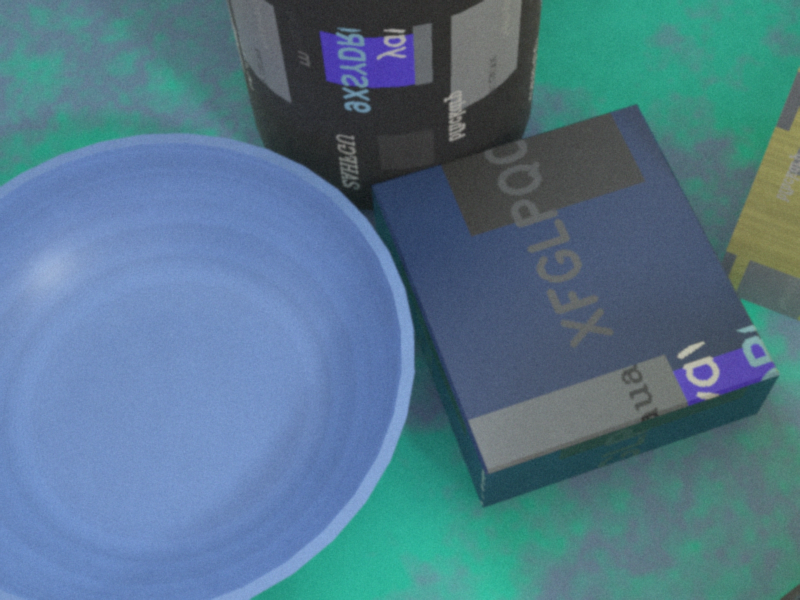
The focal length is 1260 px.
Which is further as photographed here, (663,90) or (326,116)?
(663,90)

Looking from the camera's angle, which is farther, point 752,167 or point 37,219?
point 752,167

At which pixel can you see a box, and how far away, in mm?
(569, 304), 310 mm

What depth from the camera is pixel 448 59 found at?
29.4 centimetres

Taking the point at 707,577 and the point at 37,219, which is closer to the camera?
the point at 707,577

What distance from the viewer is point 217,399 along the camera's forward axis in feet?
1.07

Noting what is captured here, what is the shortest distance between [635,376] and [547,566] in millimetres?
51

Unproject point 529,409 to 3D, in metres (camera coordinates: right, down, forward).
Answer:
(0.031, 0.026, 0.298)

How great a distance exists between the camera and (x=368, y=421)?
0.31m

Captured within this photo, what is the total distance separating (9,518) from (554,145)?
166mm

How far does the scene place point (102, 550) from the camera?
0.31 m

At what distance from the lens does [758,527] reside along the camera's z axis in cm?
31.1

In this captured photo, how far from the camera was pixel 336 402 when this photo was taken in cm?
31.9

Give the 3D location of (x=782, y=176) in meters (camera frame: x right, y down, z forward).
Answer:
(0.087, -0.028, 0.287)

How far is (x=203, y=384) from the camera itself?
32.9 cm

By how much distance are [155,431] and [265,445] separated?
2.9 centimetres

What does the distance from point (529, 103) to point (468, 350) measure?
0.08m

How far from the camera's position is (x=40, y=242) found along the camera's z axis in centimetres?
33.3
